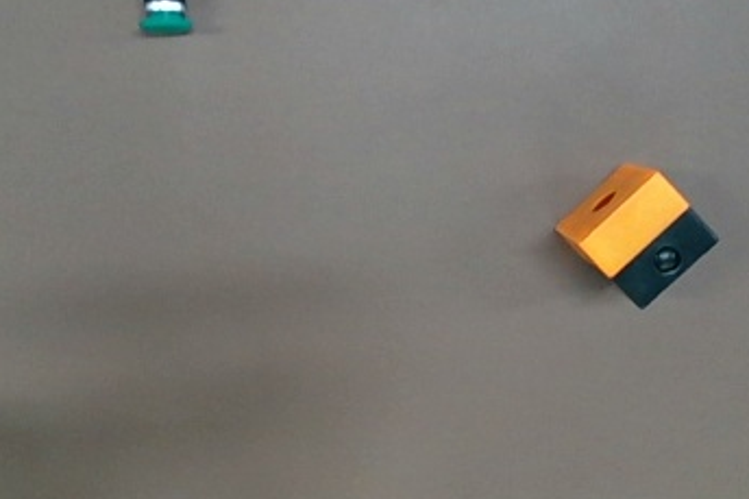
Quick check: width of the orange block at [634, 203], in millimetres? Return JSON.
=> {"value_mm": 75}
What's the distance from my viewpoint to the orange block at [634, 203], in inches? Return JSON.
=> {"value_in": 22.1}
